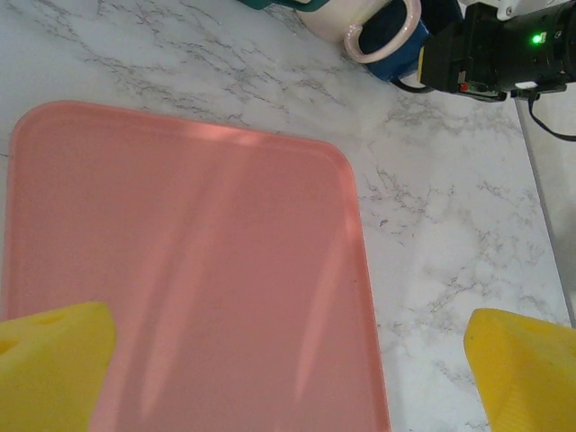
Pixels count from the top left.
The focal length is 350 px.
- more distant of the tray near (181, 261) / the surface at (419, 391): The surface at (419, 391)
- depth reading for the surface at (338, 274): 12.7 in
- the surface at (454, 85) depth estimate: 12.0 in
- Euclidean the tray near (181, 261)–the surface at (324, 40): 11.5 in
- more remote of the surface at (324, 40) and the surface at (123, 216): The surface at (324, 40)
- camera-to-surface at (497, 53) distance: 11.1 in
